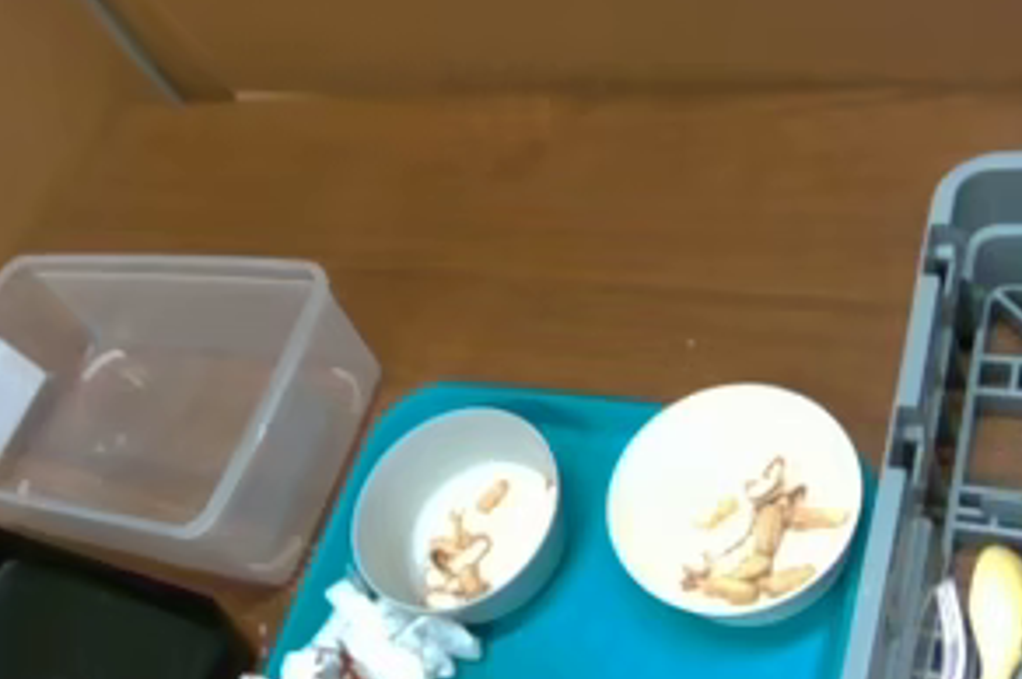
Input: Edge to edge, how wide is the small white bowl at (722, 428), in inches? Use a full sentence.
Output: For the small white bowl at (722, 428), the width is 4.4 in.
